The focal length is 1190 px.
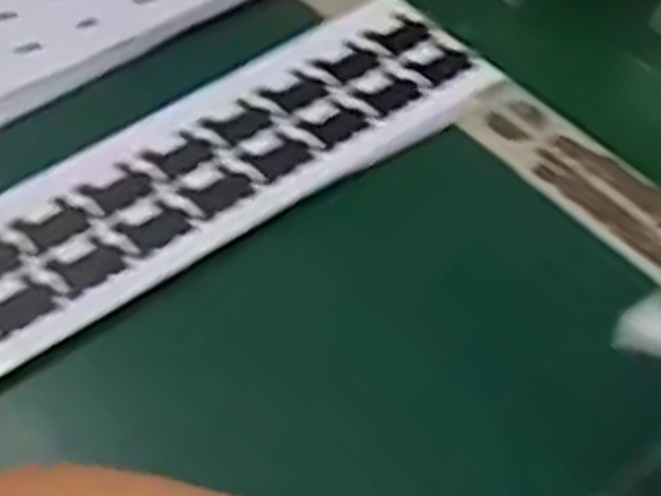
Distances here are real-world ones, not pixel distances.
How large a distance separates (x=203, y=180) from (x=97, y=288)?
75 millimetres

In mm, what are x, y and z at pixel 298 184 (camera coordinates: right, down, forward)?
(-15, -29, 540)

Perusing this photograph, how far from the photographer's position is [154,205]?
53.2cm

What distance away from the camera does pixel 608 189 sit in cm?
52.6

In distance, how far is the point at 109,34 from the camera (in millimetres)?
626

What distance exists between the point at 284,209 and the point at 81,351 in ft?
0.357

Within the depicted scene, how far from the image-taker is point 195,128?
22.20 inches

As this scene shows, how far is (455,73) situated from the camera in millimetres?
584

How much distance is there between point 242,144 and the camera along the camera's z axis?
55.3 cm

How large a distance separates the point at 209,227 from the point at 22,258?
0.264 feet

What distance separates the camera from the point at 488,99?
0.568 meters

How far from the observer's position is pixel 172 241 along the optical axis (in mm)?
517

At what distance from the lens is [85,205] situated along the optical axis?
53.8 cm

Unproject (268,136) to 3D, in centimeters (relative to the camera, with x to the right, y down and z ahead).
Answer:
(-2.9, -5.2, 55.4)

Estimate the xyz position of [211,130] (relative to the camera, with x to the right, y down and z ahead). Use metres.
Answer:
(-0.056, -0.056, 0.563)
